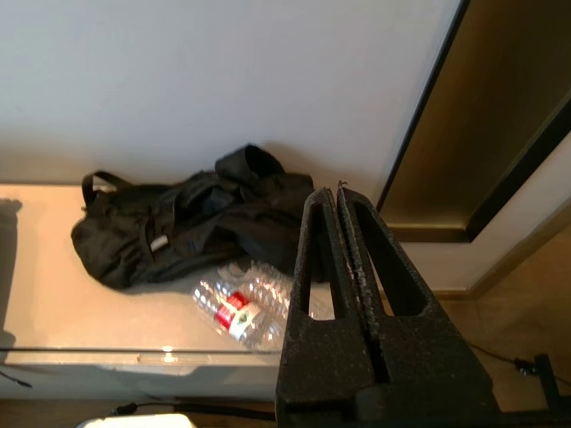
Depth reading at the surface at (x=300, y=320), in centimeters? 8.2 cm
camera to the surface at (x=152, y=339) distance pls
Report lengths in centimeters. 65.3 cm
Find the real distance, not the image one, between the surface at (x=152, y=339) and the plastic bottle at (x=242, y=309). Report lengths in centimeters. 17.4 cm
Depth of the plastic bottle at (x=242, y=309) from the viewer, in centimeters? 61.4 cm
